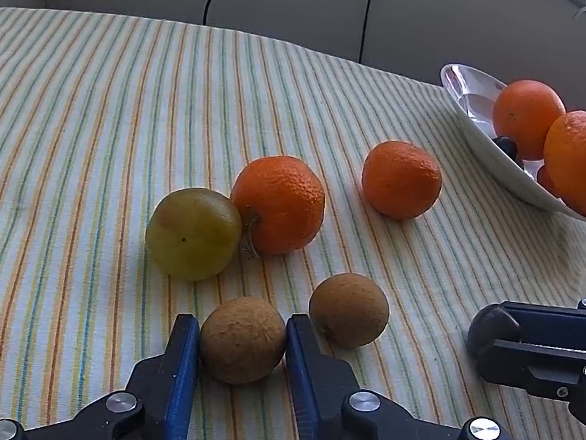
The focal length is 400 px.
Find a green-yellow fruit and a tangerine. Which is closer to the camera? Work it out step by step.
Green-yellow fruit: pixel (194, 234), depth ≈ 13.0 cm
Tangerine: pixel (401, 180), depth ≈ 17.0 cm
Compare the depths: 13.0 < 17.0
Answer: green-yellow fruit
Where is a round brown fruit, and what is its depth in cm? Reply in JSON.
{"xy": [243, 339], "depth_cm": 10.9}
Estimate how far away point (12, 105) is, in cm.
17.8
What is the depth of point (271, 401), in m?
0.116
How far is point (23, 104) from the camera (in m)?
0.179
